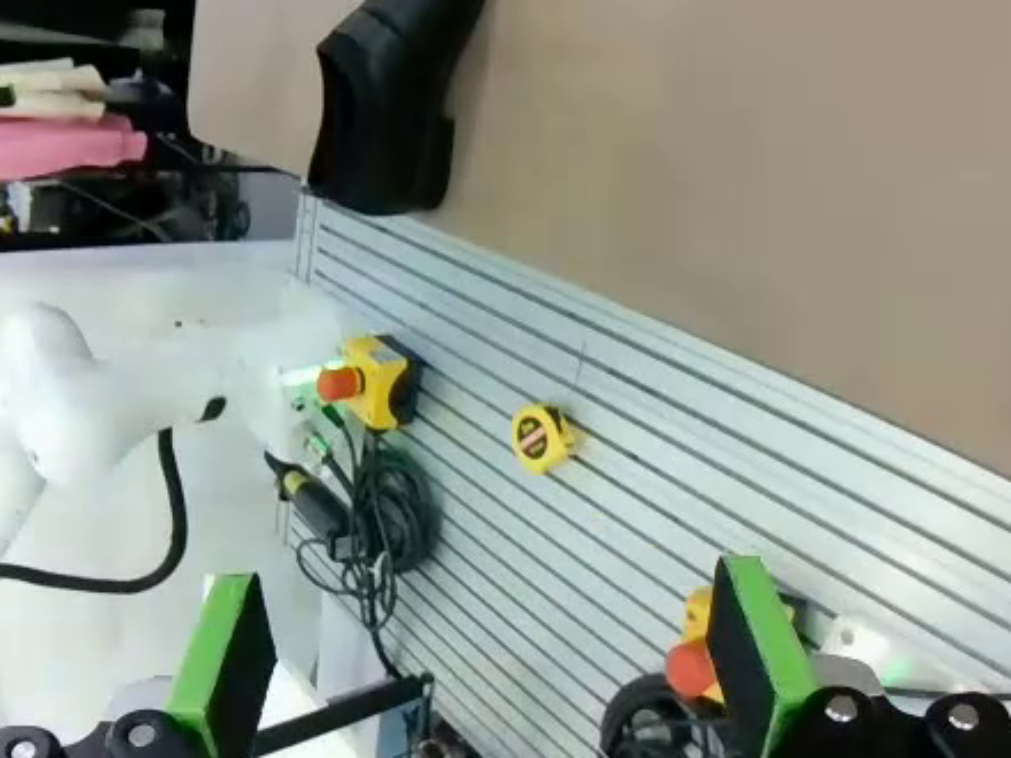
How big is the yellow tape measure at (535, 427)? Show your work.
True size ~ 5.7 cm
Endpoints: (524, 409), (557, 462)
Size in pixels = sqrt((557 - 524)**2 + (462 - 409)**2) = 62 px
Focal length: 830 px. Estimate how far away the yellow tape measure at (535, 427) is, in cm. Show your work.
Depth = focal length * true size / size in pixels = 830 * 5.7 / 62 = 76.3 cm
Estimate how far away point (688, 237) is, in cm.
45.2
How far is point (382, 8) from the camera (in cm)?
53.0
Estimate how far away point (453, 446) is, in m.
0.872
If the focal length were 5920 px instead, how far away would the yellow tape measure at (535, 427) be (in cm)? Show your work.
Depth = focal length * true size / size in pixels = 5920 * 5.7 / 62 = 544.3 cm
